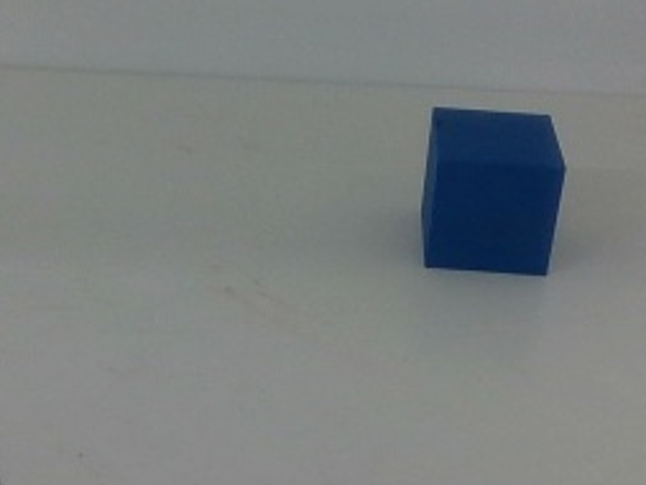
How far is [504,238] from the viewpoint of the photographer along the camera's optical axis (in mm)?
464

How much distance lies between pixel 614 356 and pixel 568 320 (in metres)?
0.026

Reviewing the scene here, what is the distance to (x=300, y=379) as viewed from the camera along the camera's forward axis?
15.86 inches

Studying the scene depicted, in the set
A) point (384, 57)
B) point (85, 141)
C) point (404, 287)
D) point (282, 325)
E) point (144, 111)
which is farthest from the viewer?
point (384, 57)

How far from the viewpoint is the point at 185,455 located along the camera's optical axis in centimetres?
36.4

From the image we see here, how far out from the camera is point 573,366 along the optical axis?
0.420 metres

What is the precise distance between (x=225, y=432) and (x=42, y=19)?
1.114 ft

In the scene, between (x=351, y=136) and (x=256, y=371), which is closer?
(x=256, y=371)

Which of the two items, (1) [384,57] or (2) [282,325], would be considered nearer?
(2) [282,325]

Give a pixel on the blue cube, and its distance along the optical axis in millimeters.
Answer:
(494, 190), 453 millimeters

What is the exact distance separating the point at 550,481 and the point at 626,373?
0.071m

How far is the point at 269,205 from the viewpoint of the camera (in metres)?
0.517

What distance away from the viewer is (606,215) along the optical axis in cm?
52.5

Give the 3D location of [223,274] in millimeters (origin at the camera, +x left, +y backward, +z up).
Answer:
(40, -461, -13)

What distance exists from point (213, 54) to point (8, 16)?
0.376ft

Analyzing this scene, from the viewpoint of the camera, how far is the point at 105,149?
55.9 centimetres

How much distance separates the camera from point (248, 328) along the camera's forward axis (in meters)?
0.428

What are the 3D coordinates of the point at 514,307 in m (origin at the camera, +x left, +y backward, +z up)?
(-0.074, -0.452, -0.025)
